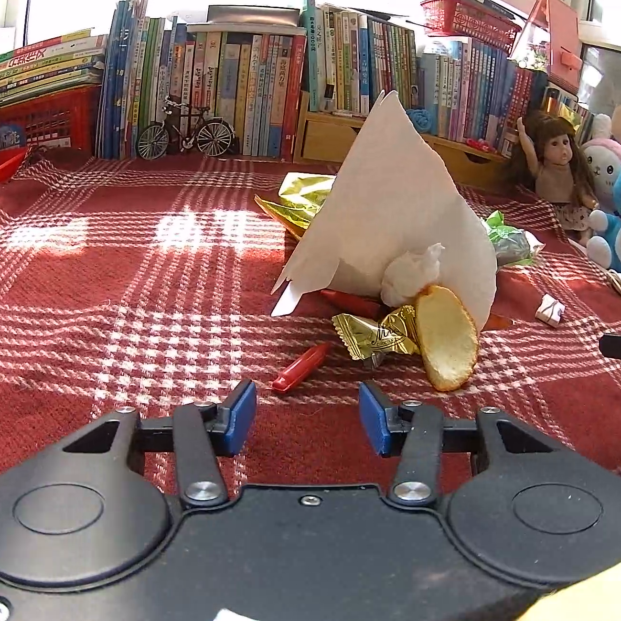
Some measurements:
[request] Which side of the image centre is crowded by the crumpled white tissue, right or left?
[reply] right
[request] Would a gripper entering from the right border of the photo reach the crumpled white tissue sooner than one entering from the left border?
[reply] yes
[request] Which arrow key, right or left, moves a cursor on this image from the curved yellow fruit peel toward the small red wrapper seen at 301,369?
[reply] left
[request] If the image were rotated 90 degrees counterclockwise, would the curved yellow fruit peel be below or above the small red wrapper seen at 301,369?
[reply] above
